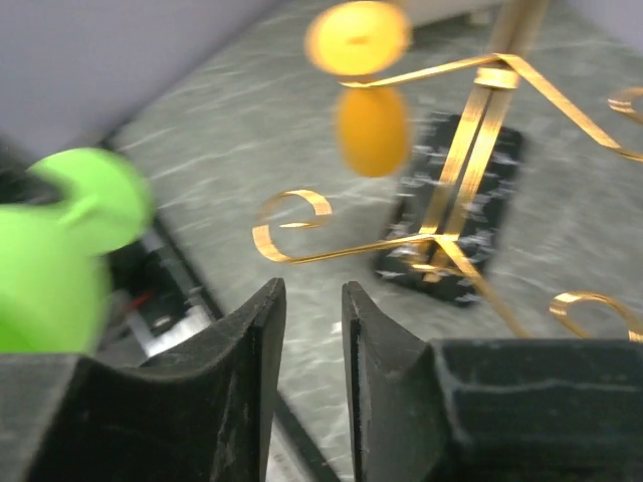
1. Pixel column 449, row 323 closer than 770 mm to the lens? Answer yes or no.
Yes
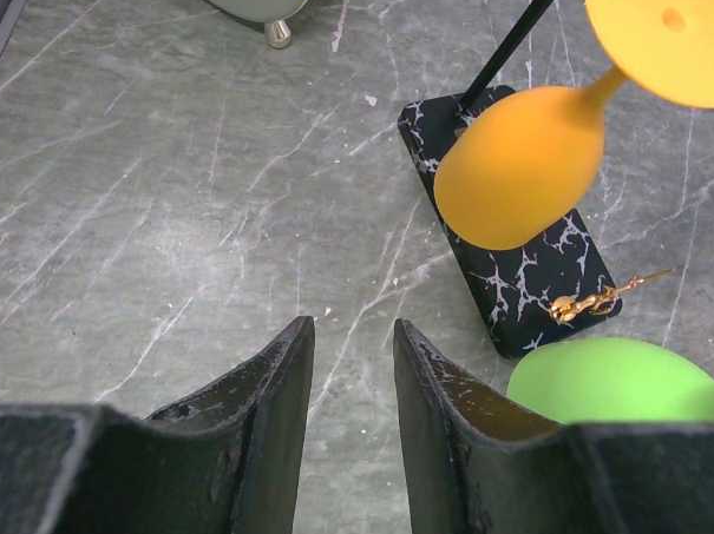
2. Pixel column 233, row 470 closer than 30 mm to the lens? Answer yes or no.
No
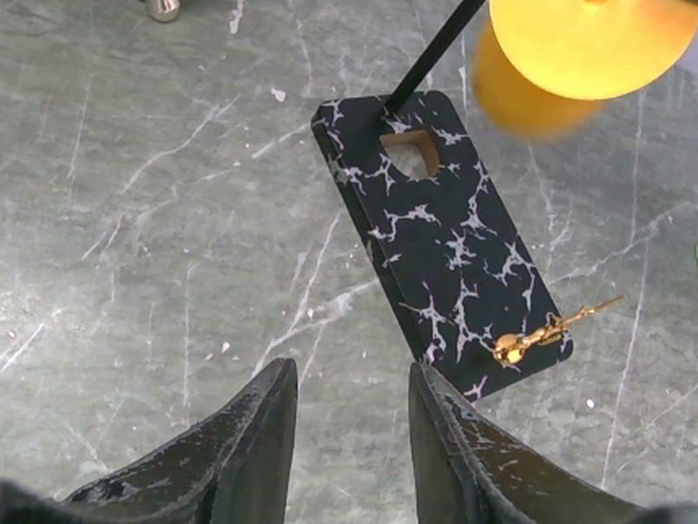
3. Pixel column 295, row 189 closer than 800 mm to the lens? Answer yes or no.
Yes
